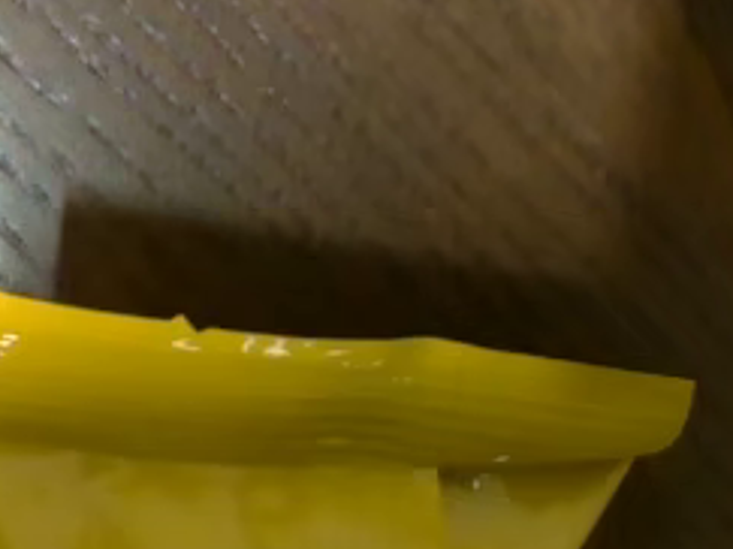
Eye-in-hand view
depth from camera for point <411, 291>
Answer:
10.1 cm
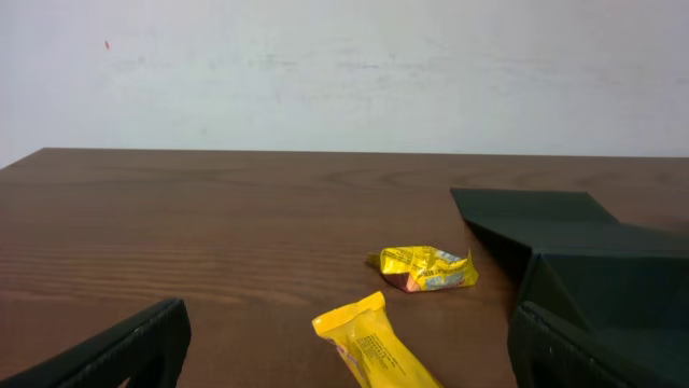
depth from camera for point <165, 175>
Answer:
54.0 cm
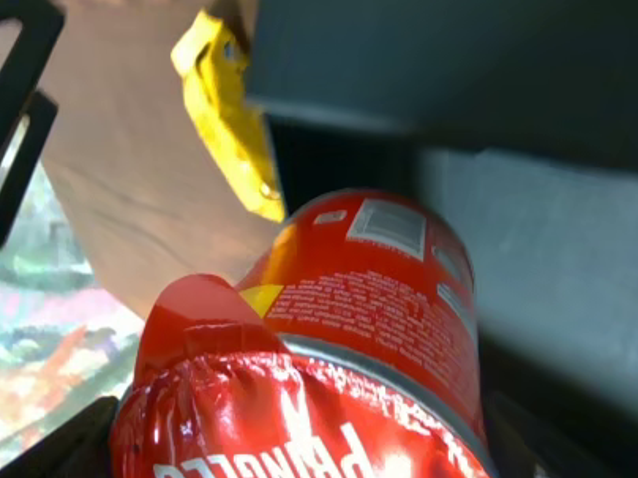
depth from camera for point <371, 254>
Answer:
10.5 cm
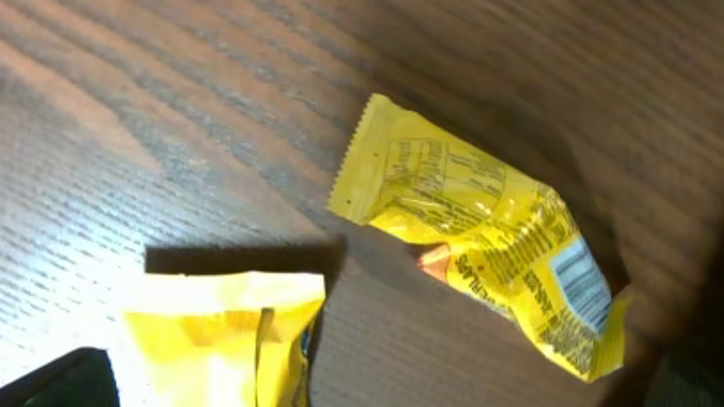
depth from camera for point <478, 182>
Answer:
17.0 cm
